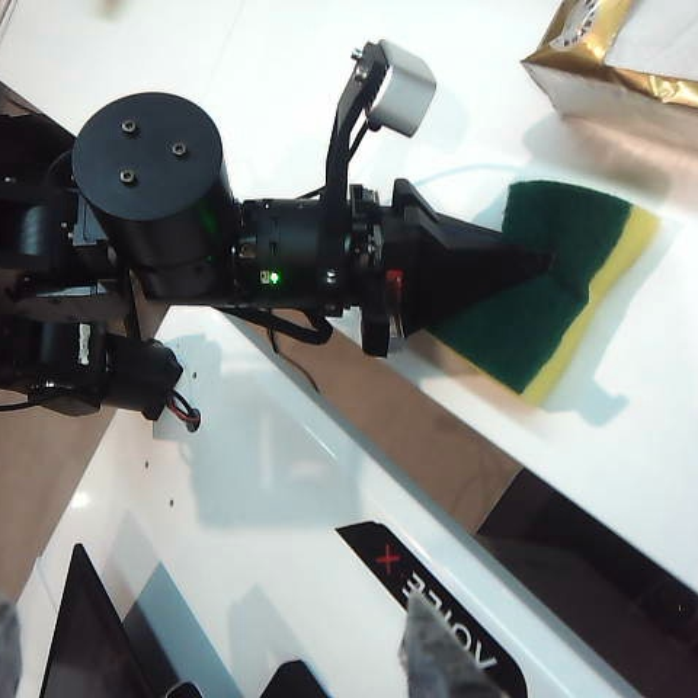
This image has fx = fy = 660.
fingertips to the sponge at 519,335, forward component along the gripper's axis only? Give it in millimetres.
213
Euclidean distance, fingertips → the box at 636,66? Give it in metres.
0.273
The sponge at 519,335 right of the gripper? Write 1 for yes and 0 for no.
1
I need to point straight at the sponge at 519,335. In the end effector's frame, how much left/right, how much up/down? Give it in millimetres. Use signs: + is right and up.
120, -79
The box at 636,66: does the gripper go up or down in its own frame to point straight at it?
up
